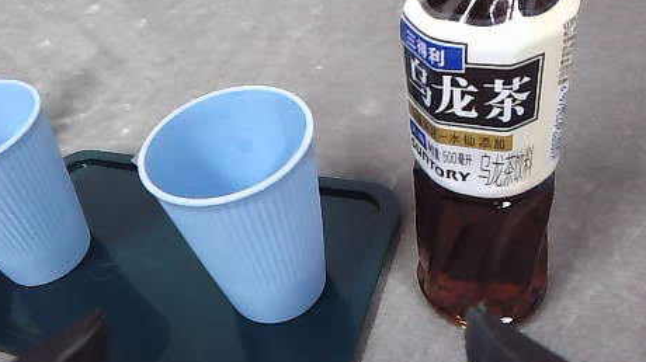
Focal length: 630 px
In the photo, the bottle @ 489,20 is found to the right of the gripper.
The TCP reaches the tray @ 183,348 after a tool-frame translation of 55 mm left, 133 mm down and 176 mm forward.
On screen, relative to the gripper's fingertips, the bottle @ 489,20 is higher.
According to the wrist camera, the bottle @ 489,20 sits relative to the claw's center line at 47 mm up.
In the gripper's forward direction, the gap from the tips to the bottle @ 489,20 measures 98 mm.
